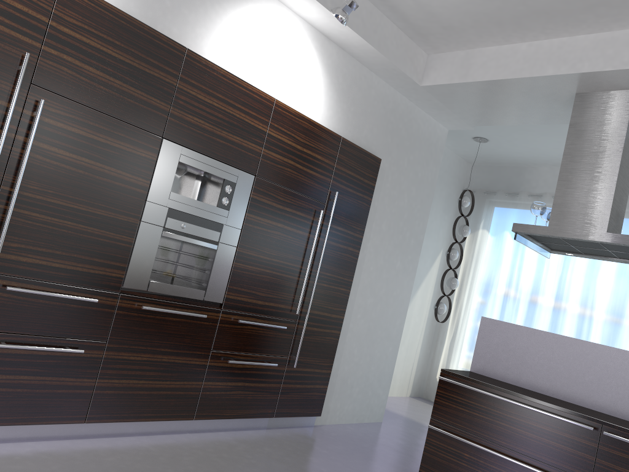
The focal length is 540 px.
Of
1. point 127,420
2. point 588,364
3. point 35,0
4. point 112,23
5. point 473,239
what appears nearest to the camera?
point 35,0

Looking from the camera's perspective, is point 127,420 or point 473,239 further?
point 473,239

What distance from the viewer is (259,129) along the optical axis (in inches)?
156

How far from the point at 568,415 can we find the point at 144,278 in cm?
278

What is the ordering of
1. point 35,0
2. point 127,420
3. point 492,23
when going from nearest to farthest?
point 35,0 → point 127,420 → point 492,23

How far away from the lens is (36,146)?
289 cm

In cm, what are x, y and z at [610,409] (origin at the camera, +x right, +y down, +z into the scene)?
(198, 116, 365)

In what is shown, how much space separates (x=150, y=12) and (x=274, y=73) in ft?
3.45

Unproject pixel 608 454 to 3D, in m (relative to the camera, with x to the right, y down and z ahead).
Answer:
(1.72, 1.28, 3.19)

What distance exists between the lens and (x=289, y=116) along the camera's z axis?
4163 millimetres

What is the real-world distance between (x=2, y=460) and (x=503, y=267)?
631 centimetres

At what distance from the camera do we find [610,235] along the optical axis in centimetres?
395

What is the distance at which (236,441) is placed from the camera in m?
3.93

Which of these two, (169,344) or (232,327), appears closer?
(169,344)

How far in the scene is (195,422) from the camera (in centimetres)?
393

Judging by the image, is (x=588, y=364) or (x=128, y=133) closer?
(x=128, y=133)

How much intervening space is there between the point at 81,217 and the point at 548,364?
3.32m

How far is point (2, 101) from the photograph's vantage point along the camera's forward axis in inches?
108

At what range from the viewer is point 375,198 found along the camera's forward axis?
16.9 feet

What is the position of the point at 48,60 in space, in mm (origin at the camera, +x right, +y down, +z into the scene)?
(-1406, -928, 2882)

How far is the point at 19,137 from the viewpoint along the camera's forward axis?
2.83 m

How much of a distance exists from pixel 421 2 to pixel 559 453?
3.29 m

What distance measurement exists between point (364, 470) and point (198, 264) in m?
1.93
